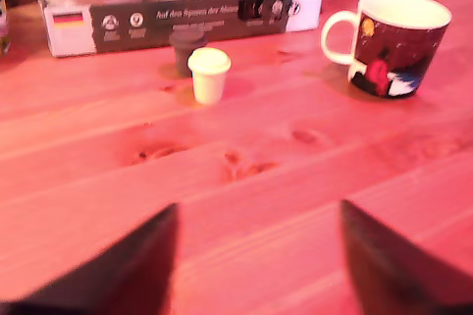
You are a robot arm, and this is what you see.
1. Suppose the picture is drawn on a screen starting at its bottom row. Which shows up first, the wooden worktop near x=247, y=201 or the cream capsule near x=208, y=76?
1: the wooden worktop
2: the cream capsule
1
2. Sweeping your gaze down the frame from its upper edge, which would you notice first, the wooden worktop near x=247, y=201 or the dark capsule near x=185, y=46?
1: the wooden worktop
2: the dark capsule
2
